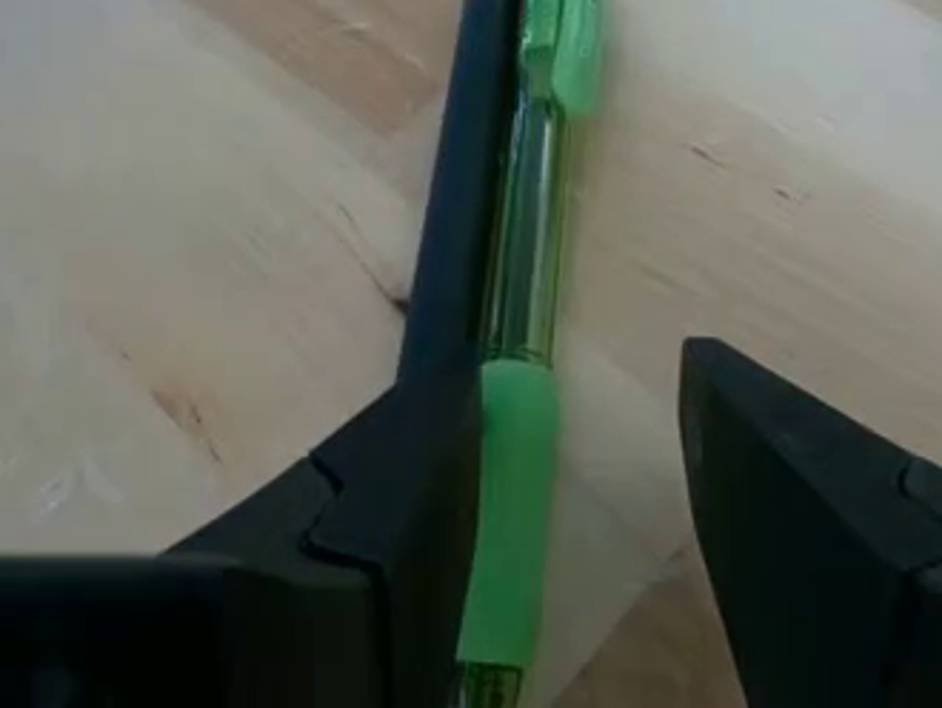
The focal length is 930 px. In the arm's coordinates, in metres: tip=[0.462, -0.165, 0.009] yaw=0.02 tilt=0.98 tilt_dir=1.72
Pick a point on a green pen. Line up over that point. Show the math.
Green pen: at (540, 218)
Spot straight below the gripper: (597, 418)
Error right in the picture: about -0.004 m
Error up in the picture: about 0.026 m
Picture right, in the arm's axes = (cos(yaw), sin(yaw)) = (cos(0.02), sin(0.02)) = (1.000, 0.020)
Picture up, in the arm's axes = (-sin(yaw), cos(yaw)) = (-0.020, 1.000)
Move = error right * picture right + error up * picture up = -0.004 * (1.000, 0.020) + 0.026 * (-0.020, 1.000) = (-0.005, 0.026) m
Target = tip + move = (0.462, -0.165) + (-0.005, 0.026) = (0.457, -0.139) m
Distance to move = sqrt((-0.005)^2 + 0.026^2) = 0.026 m
Lined up before the move (within 0.02 m)? 0.026 >= 0.02, so no
